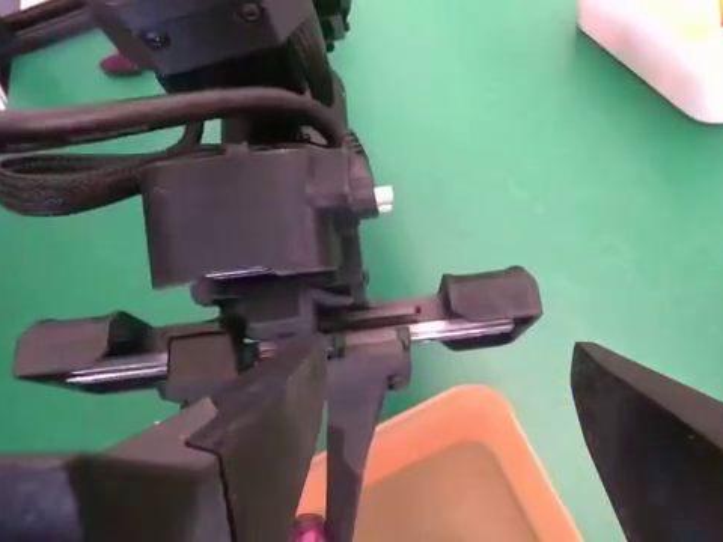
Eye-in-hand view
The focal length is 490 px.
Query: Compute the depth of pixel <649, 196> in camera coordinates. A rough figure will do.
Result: approximately 32 centimeters
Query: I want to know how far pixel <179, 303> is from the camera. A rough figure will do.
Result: approximately 37 centimeters
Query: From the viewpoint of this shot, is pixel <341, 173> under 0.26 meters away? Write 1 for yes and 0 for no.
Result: 1
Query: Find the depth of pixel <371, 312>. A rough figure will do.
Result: approximately 18 centimeters
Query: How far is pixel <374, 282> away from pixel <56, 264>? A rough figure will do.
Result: approximately 27 centimeters
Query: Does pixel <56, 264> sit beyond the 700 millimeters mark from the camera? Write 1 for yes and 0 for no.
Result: 0
